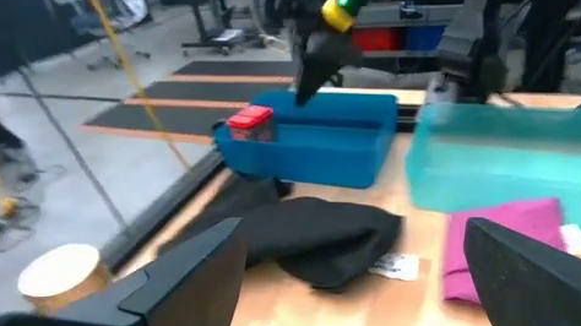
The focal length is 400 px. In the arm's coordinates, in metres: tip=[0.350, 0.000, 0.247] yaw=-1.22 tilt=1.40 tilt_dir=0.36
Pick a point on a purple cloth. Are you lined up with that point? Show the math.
Purple cloth: at (531, 217)
Where the gripper would land if lowered straight down: below the picture
Offset right in the picture ~ 0.187 m
Offset up in the picture ~ 0.231 m
Picture right, in the arm's axes = (cos(yaw), sin(yaw)) = (cos(-1.22), sin(-1.22)) = (0.344, -0.939)
Picture up, in the arm's axes = (-sin(yaw), cos(yaw)) = (0.939, 0.344)
Move = offset right * picture right + offset up * picture up = 0.187 * (0.344, -0.939) + 0.231 * (0.939, 0.344) = (0.281, -0.096) m
New position = tip + move = (0.350, 0.000) + (0.281, -0.096) = (0.631, -0.096) m
Distance to move = sqrt(0.281**2 + (-0.096)**2) = 0.297 m
Lined up (within 0.02 m)? 0.297 >= 0.02, so no
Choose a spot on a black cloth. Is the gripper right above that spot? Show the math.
Black cloth: at (325, 237)
Where the gripper would land if lowered straight down: below the picture
Offset right in the picture ~ -0.017 m
Offset up in the picture ~ 0.241 m
Picture right, in the arm's axes = (cos(yaw), sin(yaw)) = (cos(-1.22), sin(-1.22)) = (0.344, -0.939)
Picture up, in the arm's axes = (-sin(yaw), cos(yaw)) = (0.939, 0.344)
Move = offset right * picture right + offset up * picture up = -0.017 * (0.344, -0.939) + 0.241 * (0.939, 0.344) = (0.220, 0.099) m
New position = tip + move = (0.350, 0.000) + (0.220, 0.099) = (0.570, 0.099) m
Distance to move = sqrt(0.220**2 + 0.099**2) = 0.241 m
Lined up (within 0.02 m)? 0.241 >= 0.02, so no
